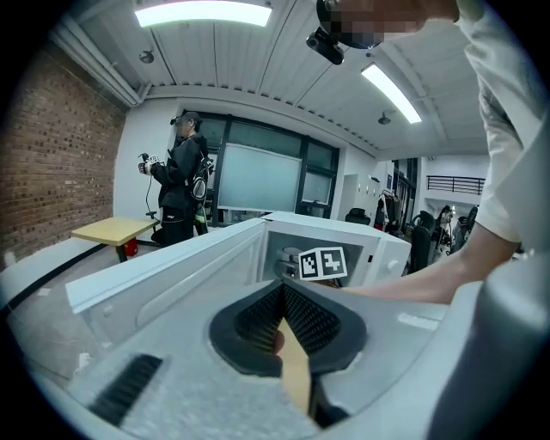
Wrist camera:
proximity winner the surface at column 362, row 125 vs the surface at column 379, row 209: The surface at column 362, row 125.
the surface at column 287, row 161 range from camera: 8.4 ft.
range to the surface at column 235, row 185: 7.7 ft.
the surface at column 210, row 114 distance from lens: 6.4 ft.
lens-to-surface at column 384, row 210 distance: 9.0 ft.
